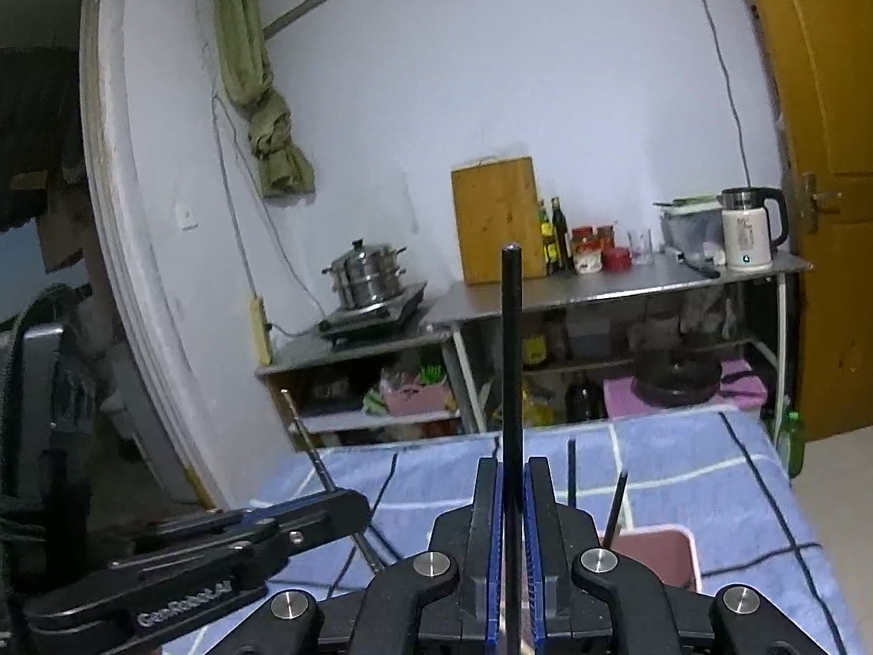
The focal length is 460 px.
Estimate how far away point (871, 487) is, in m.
1.122
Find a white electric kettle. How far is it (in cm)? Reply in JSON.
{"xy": [743, 206], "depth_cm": 112.1}
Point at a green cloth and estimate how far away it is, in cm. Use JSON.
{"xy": [284, 172], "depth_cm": 154.0}
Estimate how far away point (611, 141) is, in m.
1.484
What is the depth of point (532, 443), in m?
0.647
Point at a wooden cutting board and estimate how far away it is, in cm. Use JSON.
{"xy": [495, 202], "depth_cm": 157.9}
